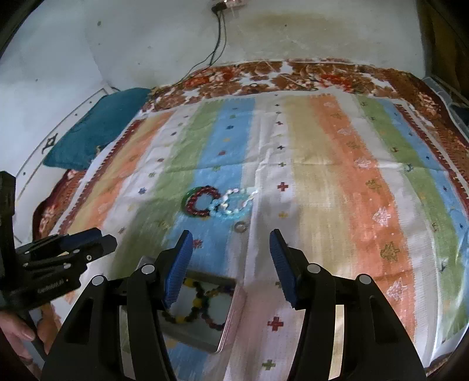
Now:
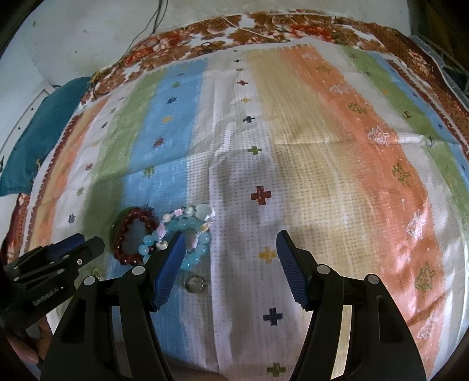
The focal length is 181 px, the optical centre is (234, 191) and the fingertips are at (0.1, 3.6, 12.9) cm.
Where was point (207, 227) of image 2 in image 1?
[252, 198]
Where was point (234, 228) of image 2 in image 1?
[266, 201]
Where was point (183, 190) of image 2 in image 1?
[238, 181]
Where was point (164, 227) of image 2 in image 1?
[227, 196]
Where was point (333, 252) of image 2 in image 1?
[319, 220]
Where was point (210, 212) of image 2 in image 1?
[255, 191]
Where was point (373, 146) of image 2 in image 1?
[355, 168]
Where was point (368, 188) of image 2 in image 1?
[346, 190]
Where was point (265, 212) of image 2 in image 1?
[284, 195]
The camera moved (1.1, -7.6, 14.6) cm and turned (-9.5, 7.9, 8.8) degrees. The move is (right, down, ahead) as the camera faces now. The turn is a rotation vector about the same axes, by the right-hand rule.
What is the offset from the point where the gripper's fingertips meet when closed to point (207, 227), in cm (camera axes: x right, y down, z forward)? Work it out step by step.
Match in image 1: (252, 198)
Lens distortion: small
Corrected for the turn = (252, 198) rotated by (9.5, -7.9, -8.8) degrees = (226, 167)
Disparity in y = 167 − 227 = -60 px
Pixels from centre = 167 − 191 = -24 px
Depth = (focal length × move down − pixels from centre × move ahead) ÷ disparity = (181 × (-7.6) − (-24) × 14.6) ÷ (-60) = (-1375.6 − (-350.4)) ÷ (-60) = -1025.2 ÷ (-60) = 17.1 cm
Right of the camera = (x − centre x) × depth ÷ focal length = (207 − 234) × 17.1 ÷ 181 = -2.6 cm
Down from the camera = (y − centre y) × depth ÷ focal length = (227 − 191) × 17.1 ÷ 181 = 3.4 cm
From the fingertips = (right, down, depth) − fingertips = (-2.6, 3.4, 17.1) − (0.1, 3.6, 12.9) = (-2.7, -0.2, 4.2) cm
Would the fingertips close on that exact spot? no
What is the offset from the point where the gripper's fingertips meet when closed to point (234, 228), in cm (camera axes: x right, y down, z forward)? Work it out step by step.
Match in image 1: (266, 201)
Lens distortion: small
Corrected for the turn = (266, 201) rotated by (9.5, -7.9, -8.8) degrees = (240, 168)
Disparity in y = 168 − 228 = -60 px
Pixels from centre = 168 − 191 = -23 px
Depth = (focal length × move down − pixels from centre × move ahead) ÷ disparity = (181 × (-7.6) − (-23) × 14.6) ÷ (-60) = (-1375.6 − (-335.8)) ÷ (-60) = -1039.8 ÷ (-60) = 17.3 cm
Right of the camera = (x − centre x) × depth ÷ focal length = (234 − 234) × 17.3 ÷ 181 = 0.0 cm
Down from the camera = (y − centre y) × depth ÷ focal length = (228 − 191) × 17.3 ÷ 181 = 3.5 cm
From the fingertips = (right, down, depth) − fingertips = (0.0, 3.5, 17.3) − (0.1, 3.6, 12.9) = (-0.1, -0.1, 4.4) cm
Would the fingertips close on that exact spot? no
